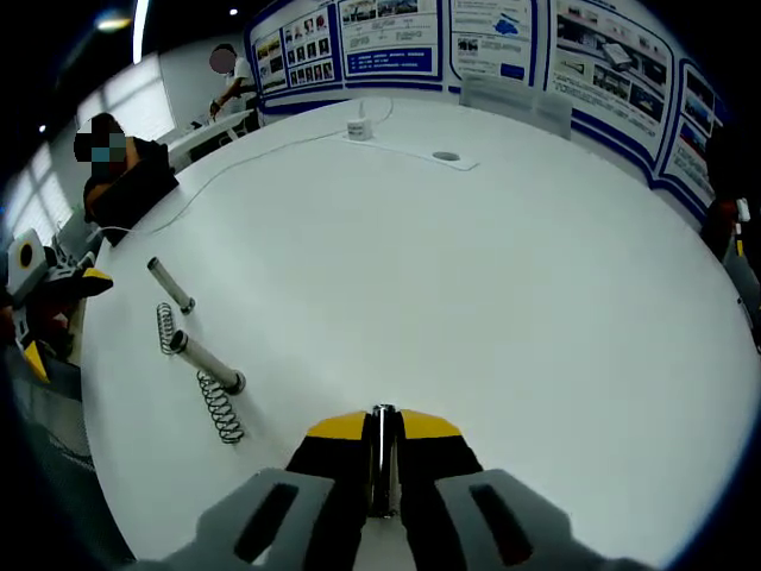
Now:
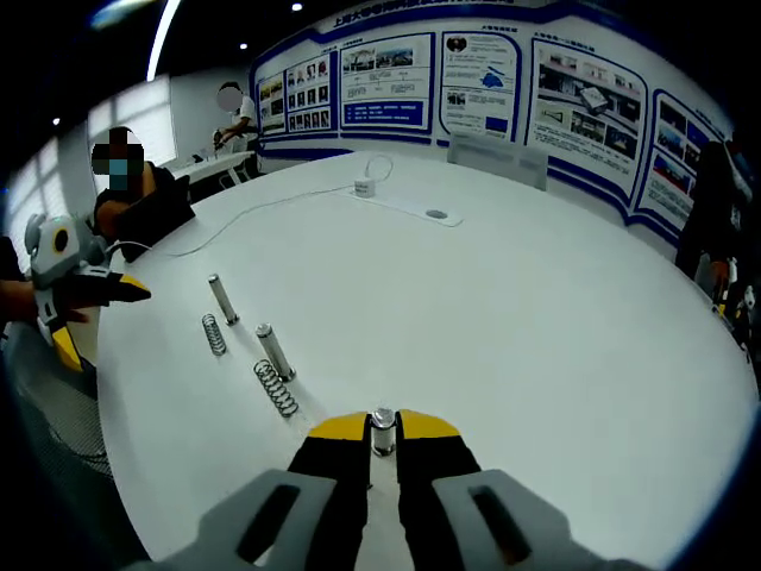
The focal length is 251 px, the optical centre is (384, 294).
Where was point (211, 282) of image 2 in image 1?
[152, 267]
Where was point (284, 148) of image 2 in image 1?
[287, 103]
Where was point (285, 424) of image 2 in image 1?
[234, 446]
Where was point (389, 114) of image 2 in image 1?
[395, 62]
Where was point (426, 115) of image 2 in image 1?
[435, 62]
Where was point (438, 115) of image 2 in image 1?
[448, 62]
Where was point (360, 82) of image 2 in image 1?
[363, 32]
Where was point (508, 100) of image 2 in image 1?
[524, 48]
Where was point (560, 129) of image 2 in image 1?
[582, 80]
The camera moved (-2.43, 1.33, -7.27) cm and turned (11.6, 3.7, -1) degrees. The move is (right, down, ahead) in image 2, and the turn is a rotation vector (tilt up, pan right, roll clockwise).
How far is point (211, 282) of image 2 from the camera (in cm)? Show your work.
Match in image 1: (152, 267)
Lens distortion: too large to triangulate
Depth by eye ≈ 19.1 cm
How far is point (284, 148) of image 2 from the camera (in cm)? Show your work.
Match in image 1: (287, 103)
Lens distortion: too large to triangulate
Depth by eye ≈ 321.7 cm
